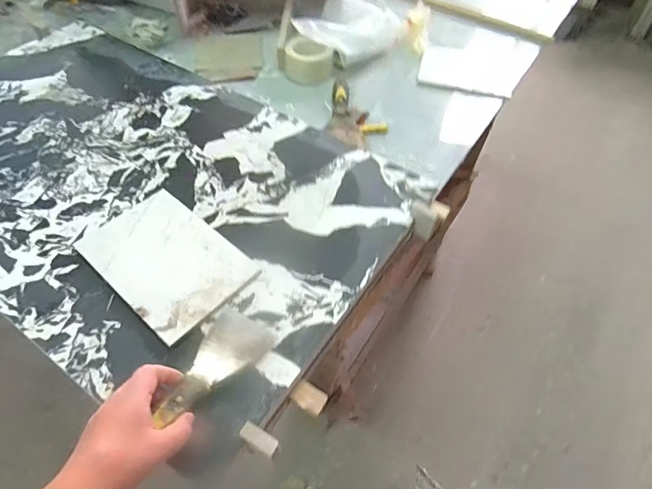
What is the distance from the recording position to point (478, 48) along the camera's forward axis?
999mm

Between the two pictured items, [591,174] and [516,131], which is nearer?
[591,174]

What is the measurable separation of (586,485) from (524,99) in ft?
6.578

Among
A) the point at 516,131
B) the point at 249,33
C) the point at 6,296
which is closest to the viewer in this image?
the point at 6,296

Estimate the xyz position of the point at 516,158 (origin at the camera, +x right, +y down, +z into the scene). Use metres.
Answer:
(1.024, -0.464, 2.230)

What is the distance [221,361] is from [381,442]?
39.18 inches

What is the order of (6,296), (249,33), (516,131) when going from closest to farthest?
(6,296)
(249,33)
(516,131)

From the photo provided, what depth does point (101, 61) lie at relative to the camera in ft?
2.881

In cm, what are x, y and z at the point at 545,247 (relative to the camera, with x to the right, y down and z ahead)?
(84.8, 1.1, 160.2)

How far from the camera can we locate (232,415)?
1.497 ft

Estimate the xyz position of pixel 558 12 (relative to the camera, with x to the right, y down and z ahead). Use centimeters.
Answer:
(61.8, -61.6, 110.2)

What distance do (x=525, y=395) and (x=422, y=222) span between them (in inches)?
39.71

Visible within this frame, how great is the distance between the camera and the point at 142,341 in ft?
1.670

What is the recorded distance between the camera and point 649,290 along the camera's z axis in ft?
4.989

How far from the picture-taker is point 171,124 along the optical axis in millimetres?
763

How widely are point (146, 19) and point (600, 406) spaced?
1.822m

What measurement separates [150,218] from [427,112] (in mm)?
569

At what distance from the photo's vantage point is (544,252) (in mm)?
1592

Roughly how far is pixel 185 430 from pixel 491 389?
1220 mm

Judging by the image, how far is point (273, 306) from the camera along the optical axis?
0.545m

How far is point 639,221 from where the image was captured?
1.704 m

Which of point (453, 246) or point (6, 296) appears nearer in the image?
point (6, 296)

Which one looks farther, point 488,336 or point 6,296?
point 488,336
